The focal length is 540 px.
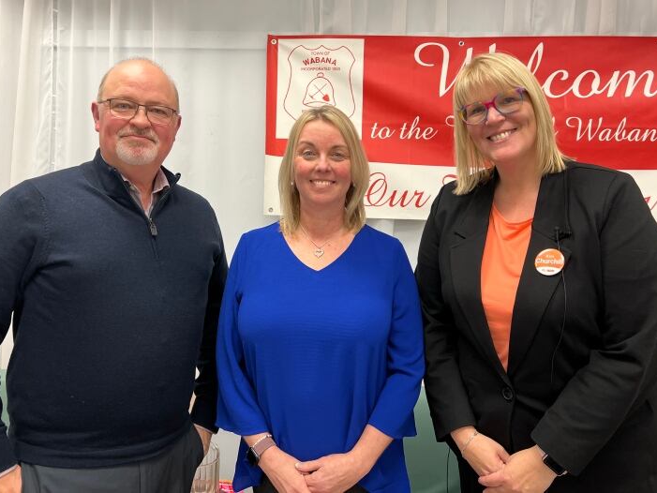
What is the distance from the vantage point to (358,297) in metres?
1.38

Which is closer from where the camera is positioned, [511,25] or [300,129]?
[300,129]

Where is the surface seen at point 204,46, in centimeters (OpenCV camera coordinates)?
(-62, -100, 270)

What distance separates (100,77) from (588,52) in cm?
233

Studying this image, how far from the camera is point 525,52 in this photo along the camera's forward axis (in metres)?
2.51

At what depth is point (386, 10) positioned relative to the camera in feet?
8.52

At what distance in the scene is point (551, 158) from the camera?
133 cm

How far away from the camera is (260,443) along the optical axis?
1357 millimetres

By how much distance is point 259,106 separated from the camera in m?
2.70

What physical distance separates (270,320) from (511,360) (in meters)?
0.59

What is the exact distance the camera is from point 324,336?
4.39 feet

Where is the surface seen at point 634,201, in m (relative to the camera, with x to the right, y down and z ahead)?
(0.68, -0.10, 1.22)

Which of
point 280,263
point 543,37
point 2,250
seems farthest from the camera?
point 543,37

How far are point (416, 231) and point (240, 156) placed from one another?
0.96 m

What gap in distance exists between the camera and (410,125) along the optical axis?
8.42ft

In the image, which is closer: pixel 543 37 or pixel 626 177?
pixel 626 177

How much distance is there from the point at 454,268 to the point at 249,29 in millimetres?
1874

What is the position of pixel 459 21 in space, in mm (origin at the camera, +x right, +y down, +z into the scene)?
(626, -1077, 2607)

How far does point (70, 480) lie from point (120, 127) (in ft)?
2.83

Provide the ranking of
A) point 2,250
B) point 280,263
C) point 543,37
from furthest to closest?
point 543,37
point 280,263
point 2,250

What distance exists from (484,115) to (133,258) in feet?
3.04

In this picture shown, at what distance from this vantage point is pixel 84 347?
4.18ft

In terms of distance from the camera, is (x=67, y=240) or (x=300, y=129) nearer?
(x=67, y=240)
